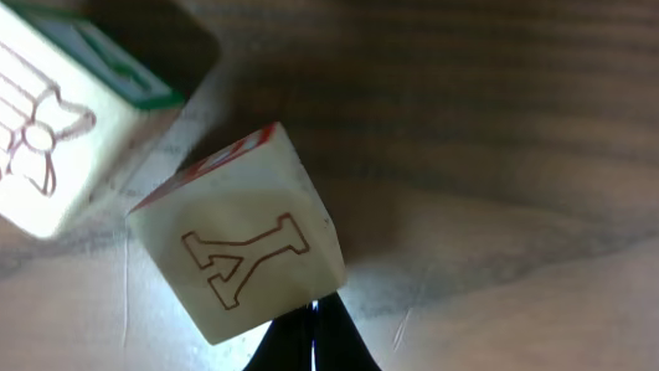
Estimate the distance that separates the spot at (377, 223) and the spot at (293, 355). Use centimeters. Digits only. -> 4.7
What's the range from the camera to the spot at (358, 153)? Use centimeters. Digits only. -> 9.8
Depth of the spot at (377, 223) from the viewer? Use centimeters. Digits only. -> 10.4
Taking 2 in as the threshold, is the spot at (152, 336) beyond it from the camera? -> Yes
